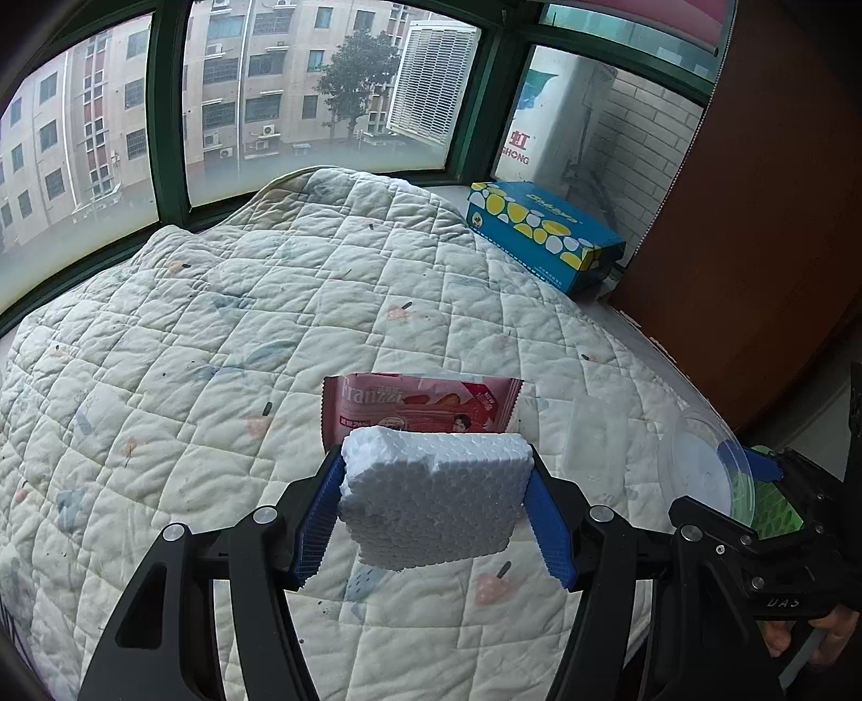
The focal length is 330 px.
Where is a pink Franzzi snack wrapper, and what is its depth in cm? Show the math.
Location: (426, 407)
Edge pixels: (323, 412), (518, 395)
Size in the image = √((518 - 323)² + (412 - 395)²) = 196 px
Physical size ≈ 13.4 cm
Depth = focal length × physical size / size in the image = 330 × 13.4 / 196 = 22.6 cm
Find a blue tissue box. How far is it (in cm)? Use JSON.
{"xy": [544, 229], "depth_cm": 40.5}
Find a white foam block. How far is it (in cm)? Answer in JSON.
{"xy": [437, 496], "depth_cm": 9.6}
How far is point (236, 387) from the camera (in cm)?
24.9
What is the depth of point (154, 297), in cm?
28.7
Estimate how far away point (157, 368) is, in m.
0.24
